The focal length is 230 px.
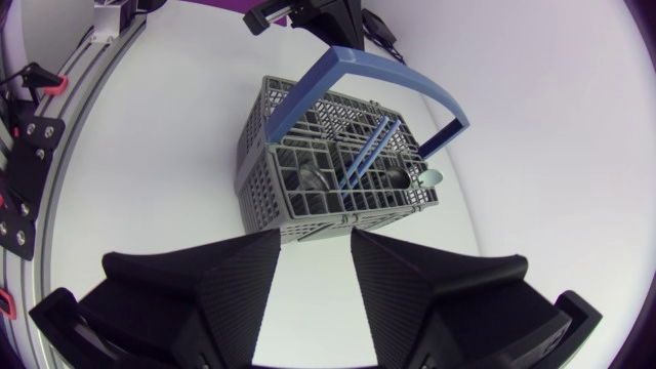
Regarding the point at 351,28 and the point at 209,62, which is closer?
the point at 351,28

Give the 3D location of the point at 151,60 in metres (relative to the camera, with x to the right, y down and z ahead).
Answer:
(-0.275, -0.184, 0.277)

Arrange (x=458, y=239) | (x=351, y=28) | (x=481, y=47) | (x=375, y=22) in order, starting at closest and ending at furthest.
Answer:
(x=351, y=28) < (x=458, y=239) < (x=481, y=47) < (x=375, y=22)

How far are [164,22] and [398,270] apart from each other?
1.804ft

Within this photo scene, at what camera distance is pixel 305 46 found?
52.5cm

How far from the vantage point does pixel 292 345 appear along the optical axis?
21.3 centimetres

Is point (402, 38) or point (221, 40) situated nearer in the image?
point (221, 40)

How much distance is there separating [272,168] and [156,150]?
0.174 m

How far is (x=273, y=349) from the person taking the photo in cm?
20.1

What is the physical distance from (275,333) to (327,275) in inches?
4.06

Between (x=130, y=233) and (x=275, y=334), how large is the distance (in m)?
0.192

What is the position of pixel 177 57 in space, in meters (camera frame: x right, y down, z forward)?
(-0.239, -0.195, 0.309)

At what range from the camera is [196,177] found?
0.251 metres

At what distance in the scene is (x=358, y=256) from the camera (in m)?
0.120

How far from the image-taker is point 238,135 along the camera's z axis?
31.0 centimetres

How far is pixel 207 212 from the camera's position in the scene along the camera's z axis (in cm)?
24.0

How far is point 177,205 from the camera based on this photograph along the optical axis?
8.82 inches

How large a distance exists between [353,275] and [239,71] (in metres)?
0.378

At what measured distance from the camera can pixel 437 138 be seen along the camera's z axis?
26.1 cm

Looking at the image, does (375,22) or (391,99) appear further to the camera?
(375,22)

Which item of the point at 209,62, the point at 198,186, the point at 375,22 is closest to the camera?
the point at 198,186

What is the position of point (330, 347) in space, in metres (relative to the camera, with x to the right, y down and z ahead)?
(0.015, 0.219, 0.231)

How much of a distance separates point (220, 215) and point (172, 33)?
14.56 inches
